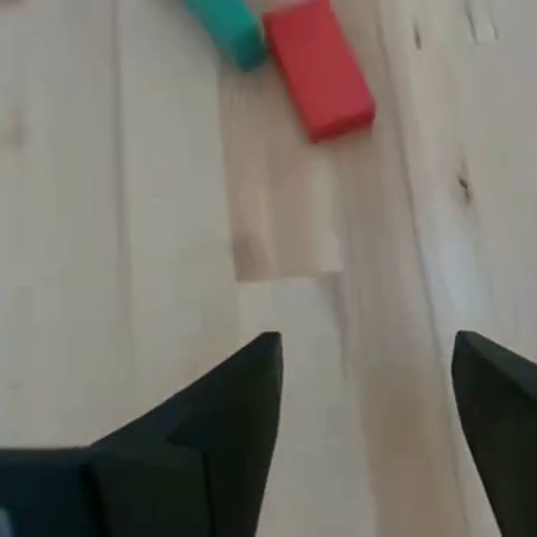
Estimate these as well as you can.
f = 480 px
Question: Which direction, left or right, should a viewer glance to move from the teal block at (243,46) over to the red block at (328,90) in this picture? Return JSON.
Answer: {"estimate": "right"}

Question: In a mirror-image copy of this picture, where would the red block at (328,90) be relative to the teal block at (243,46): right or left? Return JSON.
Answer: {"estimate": "left"}

